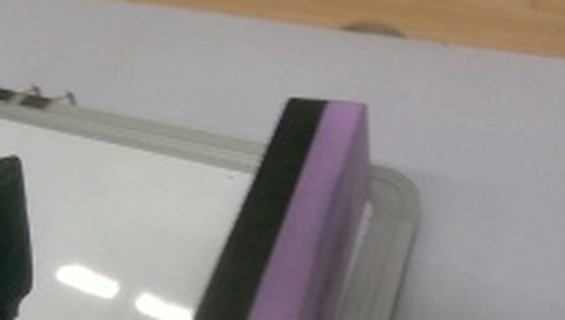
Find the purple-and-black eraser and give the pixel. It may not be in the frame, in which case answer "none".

x=289, y=272

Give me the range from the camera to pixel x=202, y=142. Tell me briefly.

In this image, the depth of pixel x=202, y=142 is roughly 27.2 cm.

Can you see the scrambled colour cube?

no

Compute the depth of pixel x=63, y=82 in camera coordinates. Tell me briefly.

Pixel x=63, y=82 is at a depth of 33.1 cm.

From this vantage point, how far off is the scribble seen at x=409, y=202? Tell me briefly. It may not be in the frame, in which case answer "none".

none

